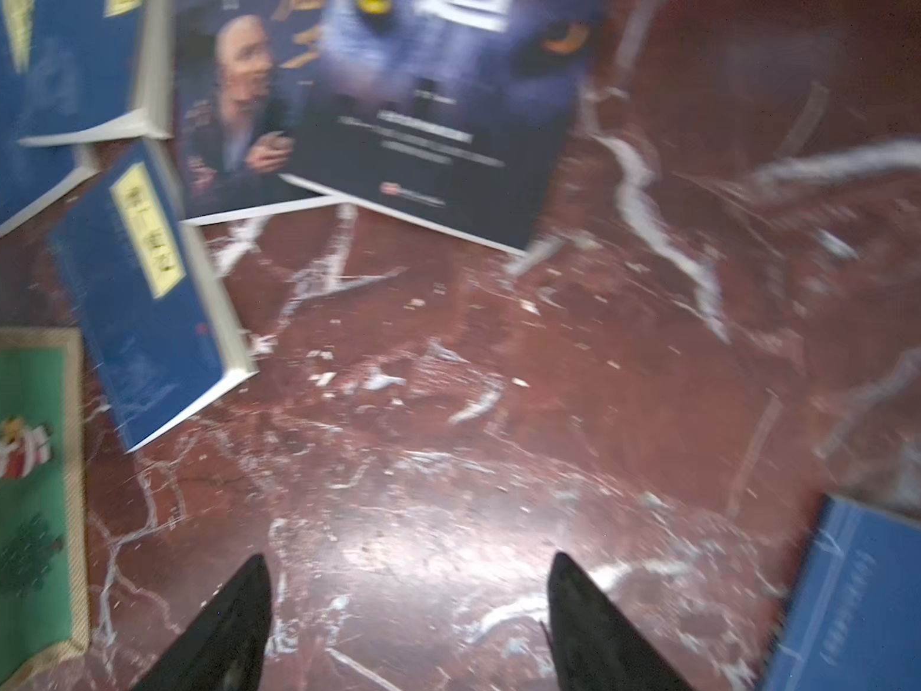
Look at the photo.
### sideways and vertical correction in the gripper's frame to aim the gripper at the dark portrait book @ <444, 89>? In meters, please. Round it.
right: 0.02, up: 0.11

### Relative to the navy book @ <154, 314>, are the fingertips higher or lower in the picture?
lower

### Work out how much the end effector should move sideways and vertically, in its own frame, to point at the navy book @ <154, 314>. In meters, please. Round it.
left: 0.19, down: 0.02

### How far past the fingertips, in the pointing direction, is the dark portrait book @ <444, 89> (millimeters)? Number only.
189

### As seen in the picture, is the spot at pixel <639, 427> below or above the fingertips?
above

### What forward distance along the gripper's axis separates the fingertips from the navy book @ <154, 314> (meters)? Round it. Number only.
0.21

